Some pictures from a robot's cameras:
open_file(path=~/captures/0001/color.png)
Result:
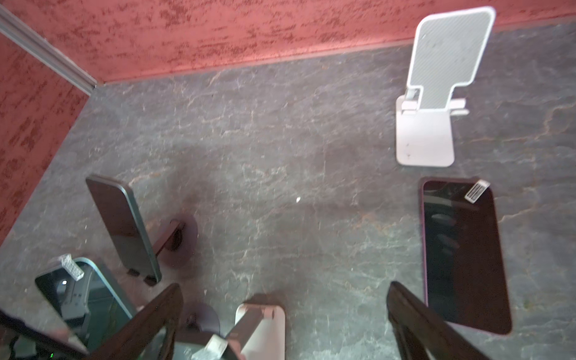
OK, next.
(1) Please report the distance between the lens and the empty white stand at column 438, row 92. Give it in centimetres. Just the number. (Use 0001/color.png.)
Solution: 25.6
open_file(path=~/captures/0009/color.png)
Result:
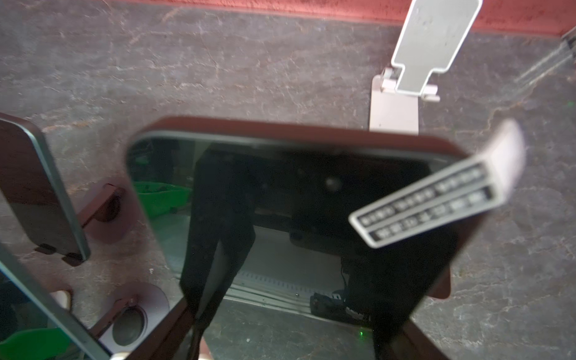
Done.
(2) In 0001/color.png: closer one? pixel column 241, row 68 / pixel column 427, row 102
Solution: pixel column 427, row 102
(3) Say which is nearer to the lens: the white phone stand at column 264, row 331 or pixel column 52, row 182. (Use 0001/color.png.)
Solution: white phone stand at column 264, row 331
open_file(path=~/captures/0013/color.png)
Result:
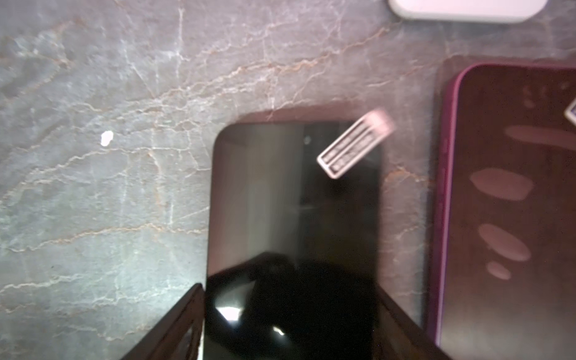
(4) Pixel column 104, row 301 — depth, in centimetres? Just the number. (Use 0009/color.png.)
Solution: 23.9
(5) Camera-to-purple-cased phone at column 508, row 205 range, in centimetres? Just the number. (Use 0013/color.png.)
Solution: 9.0
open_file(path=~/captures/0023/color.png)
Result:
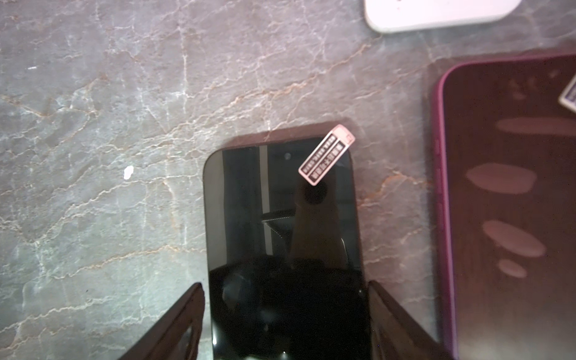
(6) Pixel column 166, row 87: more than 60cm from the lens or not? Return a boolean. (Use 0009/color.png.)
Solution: false
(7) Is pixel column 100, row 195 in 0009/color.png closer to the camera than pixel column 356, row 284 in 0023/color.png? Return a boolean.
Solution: false
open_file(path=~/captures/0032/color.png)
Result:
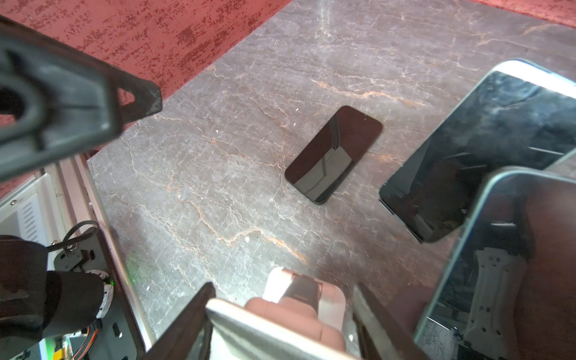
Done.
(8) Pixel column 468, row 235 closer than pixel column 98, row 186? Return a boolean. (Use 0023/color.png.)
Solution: true
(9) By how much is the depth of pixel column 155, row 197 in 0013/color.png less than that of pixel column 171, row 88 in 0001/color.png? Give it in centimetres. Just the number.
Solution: 40.0
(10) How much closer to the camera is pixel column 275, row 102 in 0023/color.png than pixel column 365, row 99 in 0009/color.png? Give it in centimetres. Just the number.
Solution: 21.2
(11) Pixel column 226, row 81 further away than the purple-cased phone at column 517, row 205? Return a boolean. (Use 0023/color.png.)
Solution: true
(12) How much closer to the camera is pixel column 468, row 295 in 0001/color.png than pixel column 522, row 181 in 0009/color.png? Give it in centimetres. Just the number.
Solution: 5.8
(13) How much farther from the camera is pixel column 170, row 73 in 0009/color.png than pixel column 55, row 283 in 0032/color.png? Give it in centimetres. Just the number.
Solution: 13.2
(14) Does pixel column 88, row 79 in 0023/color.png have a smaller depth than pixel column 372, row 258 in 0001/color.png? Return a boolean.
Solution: true
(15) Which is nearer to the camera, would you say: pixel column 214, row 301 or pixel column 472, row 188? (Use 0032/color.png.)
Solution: pixel column 214, row 301
